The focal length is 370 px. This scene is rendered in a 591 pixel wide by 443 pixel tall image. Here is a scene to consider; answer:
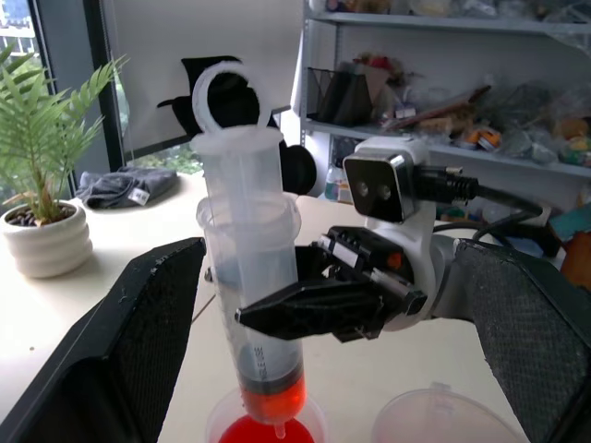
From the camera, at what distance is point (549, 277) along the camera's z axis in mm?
72

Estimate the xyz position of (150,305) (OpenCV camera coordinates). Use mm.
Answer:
(-28, 16, 70)

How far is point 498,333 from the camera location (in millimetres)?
79

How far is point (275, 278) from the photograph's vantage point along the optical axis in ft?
0.57

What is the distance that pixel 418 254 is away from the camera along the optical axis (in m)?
0.22

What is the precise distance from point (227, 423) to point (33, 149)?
0.37m

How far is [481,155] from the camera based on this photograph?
4.369 feet

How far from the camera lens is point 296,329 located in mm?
170

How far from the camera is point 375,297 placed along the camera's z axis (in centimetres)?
18.3

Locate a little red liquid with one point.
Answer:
(274, 399)

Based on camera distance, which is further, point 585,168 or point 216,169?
point 585,168

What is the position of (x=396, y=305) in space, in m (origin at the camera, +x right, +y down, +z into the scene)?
(0.051, 0.042, 0.184)

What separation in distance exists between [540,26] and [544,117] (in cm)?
35.9

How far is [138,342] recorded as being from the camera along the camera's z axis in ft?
0.21

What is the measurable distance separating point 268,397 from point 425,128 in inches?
55.79

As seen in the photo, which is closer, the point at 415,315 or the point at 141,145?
the point at 415,315

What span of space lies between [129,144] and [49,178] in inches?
26.30

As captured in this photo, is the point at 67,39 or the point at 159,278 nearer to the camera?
the point at 159,278
